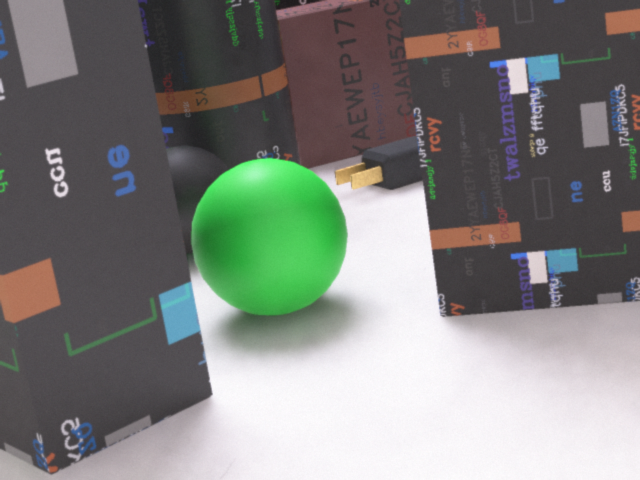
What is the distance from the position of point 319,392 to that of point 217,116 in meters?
0.20

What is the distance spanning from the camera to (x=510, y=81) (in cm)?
37.2

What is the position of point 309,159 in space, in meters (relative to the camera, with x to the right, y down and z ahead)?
(-0.005, -0.039, 0.608)

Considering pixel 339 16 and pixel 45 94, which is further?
pixel 339 16

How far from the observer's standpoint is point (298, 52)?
23.38 inches

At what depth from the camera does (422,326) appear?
0.40m

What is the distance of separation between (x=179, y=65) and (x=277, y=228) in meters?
0.15

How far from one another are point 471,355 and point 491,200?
4.9cm

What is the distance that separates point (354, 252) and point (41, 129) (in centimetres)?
18.1

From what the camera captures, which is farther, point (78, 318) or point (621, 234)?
point (621, 234)

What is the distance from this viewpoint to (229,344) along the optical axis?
405mm

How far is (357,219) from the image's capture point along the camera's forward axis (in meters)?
0.52

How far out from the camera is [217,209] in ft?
1.32

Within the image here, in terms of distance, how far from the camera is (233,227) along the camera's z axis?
397 millimetres

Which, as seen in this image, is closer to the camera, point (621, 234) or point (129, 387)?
point (129, 387)

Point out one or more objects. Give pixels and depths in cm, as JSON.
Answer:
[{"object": "box", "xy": [346, 77], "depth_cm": 60.7}]

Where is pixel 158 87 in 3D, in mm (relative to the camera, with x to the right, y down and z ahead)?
(-68, -64, 529)

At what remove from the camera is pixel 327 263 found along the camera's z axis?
0.41 meters
